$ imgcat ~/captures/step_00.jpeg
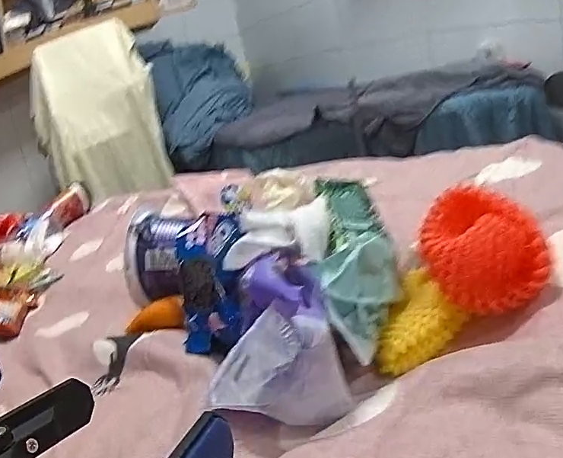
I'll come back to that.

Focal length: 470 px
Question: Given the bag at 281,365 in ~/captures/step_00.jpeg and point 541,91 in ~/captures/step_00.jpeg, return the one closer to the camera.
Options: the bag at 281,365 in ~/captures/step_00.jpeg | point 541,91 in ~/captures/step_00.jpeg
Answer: the bag at 281,365 in ~/captures/step_00.jpeg

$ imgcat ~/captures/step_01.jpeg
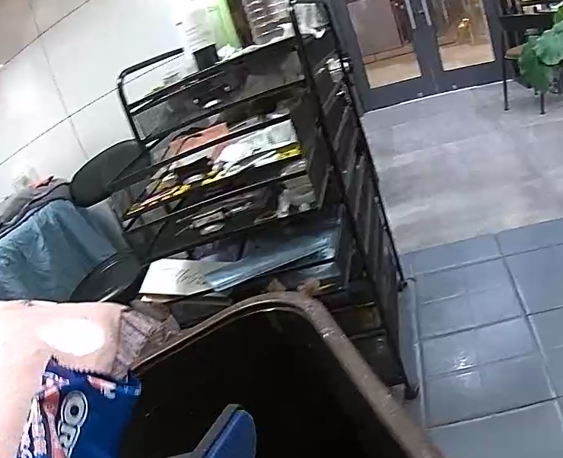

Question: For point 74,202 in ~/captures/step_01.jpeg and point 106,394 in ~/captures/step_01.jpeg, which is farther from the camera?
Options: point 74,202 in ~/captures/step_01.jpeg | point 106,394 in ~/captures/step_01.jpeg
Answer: point 74,202 in ~/captures/step_01.jpeg

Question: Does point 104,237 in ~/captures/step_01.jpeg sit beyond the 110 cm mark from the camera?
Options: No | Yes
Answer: Yes

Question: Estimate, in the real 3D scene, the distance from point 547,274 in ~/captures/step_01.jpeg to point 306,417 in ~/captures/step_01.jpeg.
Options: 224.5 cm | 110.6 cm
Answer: 110.6 cm

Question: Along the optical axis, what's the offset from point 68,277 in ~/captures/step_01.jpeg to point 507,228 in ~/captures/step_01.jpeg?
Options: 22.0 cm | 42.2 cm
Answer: 42.2 cm

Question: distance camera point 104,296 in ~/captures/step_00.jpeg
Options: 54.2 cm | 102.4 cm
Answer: 54.2 cm

